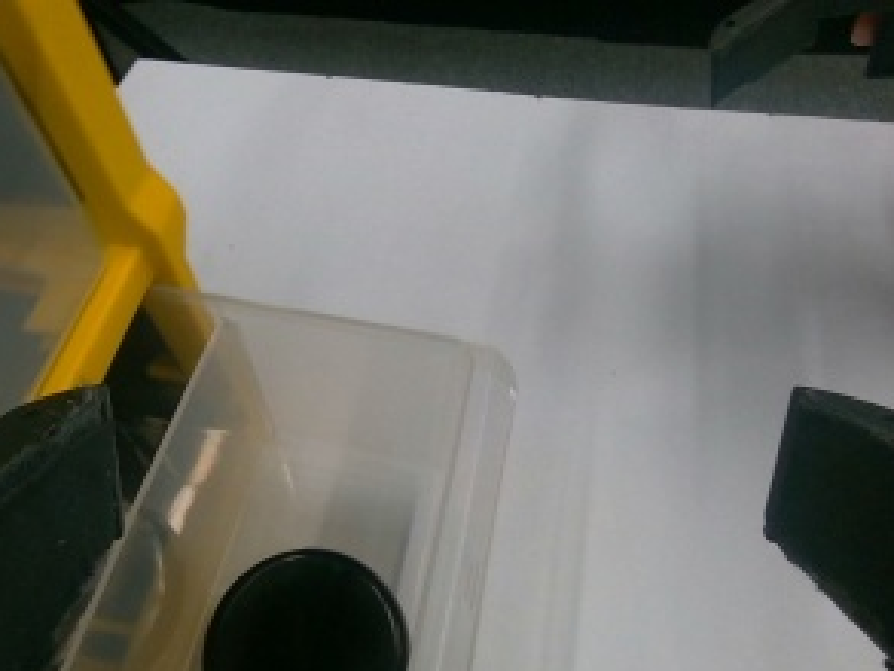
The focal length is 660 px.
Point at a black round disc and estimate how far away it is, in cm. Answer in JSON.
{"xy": [303, 642], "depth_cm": 19.6}
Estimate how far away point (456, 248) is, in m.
0.321
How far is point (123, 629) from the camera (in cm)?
15.8
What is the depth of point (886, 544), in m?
0.073
